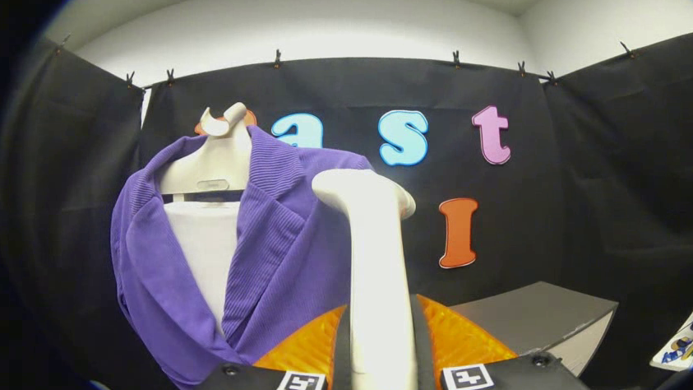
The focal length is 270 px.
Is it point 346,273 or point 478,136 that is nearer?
point 346,273

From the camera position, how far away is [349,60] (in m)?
1.052

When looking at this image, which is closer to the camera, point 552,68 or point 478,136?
point 478,136

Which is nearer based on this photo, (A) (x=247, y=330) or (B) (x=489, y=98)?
(A) (x=247, y=330)

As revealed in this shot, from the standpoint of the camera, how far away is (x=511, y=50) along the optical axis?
1376mm

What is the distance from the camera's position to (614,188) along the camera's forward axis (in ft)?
2.376

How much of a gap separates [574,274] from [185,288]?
1453 millimetres

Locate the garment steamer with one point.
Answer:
(374, 280)

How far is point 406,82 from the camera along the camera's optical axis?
40.73 inches

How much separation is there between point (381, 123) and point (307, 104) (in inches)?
12.00

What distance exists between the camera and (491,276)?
0.976m

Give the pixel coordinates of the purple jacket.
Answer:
[270, 255]

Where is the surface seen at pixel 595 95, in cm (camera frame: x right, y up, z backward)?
(113.7, 55.0, -76.0)

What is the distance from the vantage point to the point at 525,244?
975 millimetres

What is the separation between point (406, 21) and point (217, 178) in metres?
1.666

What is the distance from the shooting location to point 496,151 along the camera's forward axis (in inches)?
39.54

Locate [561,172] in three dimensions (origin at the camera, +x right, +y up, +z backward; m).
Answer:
(1.030, 0.126, -0.994)

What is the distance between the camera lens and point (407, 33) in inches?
52.34

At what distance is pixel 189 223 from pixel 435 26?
5.963ft

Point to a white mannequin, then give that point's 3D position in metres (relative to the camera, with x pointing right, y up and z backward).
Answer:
(213, 166), at (-0.190, 0.045, -0.348)
